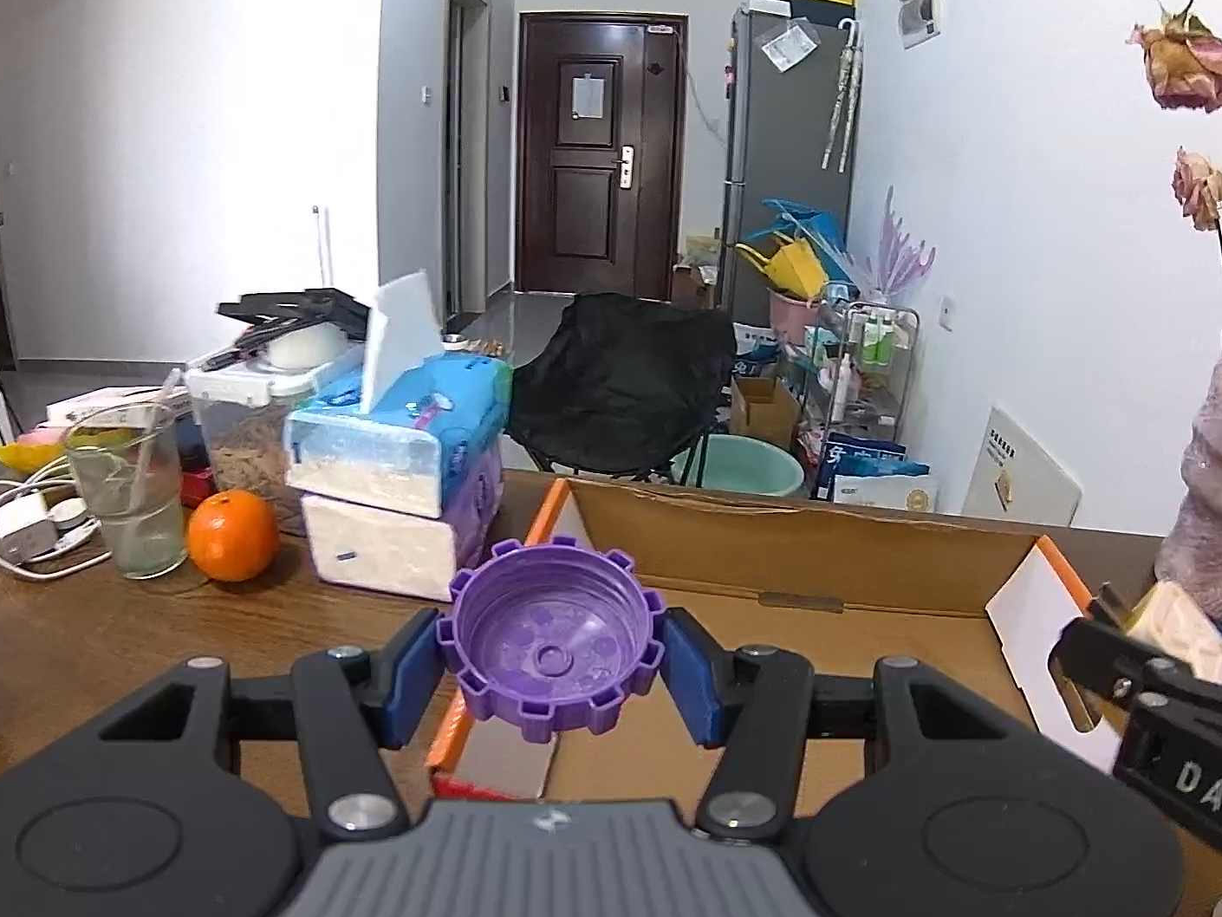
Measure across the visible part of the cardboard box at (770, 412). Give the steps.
Physical size ~ 23.5 cm
Endpoints: (731, 410), (798, 415)
Apparent size = sqrt((798 - 731)**2 + (415 - 410)**2) = 67 px
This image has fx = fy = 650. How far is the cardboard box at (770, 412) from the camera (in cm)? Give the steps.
Distance from the camera = focal length * physical size / apparent size = 650 * 23.5 / 67 = 228.0 cm
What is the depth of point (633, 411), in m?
1.625
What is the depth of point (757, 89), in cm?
239.0
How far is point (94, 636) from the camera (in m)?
0.330
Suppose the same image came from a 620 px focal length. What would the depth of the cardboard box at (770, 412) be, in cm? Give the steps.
Distance from the camera = focal length * physical size / apparent size = 620 * 23.5 / 67 = 217.5 cm
